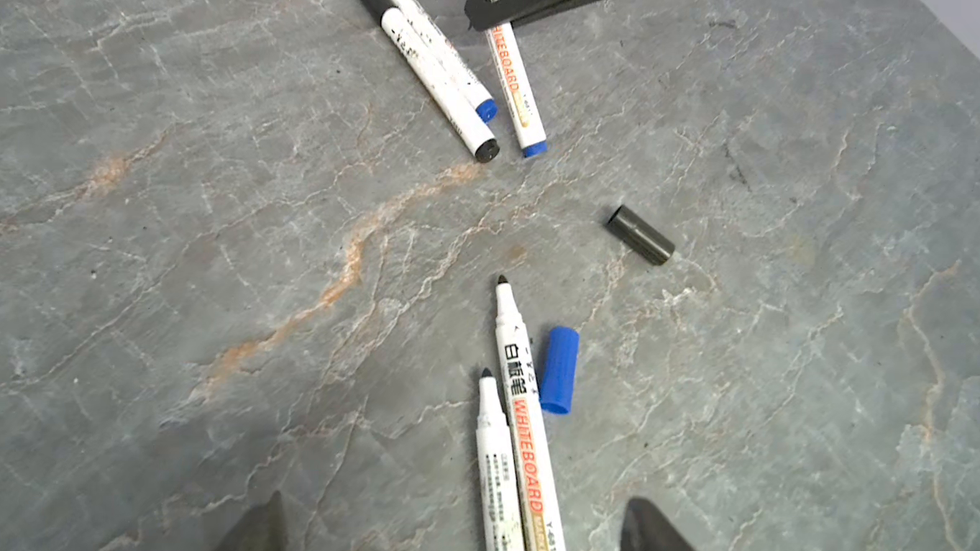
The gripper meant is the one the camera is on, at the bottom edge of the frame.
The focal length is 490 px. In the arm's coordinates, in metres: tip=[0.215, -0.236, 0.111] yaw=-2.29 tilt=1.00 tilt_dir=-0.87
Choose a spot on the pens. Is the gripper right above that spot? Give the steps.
Pens: pixel (530, 467)
Going straight down, the gripper lands at: (376, 544)
Error right in the picture ≈ 0.057 m
Error up in the picture ≈ 0.025 m
Picture right, in the arm's axes = (cos(yaw), sin(yaw)) = (cos(-2.29), sin(-2.29)) = (-0.659, -0.752)
Picture up, in the arm's axes = (-sin(yaw), cos(yaw)) = (0.752, -0.659)
Move = error right × picture right + error up × picture up = 0.057 × (-0.659, -0.752) + 0.025 × (0.752, -0.659) = (-0.019, -0.059) m
Target = tip + move = (0.215, -0.236) + (-0.019, -0.059) = (0.196, -0.295) m
Length of the move = √((-0.019)² + (-0.059)²) = 0.062 m
Lined up (within 0.02 m)? 0.062 ≥ 0.02, so no
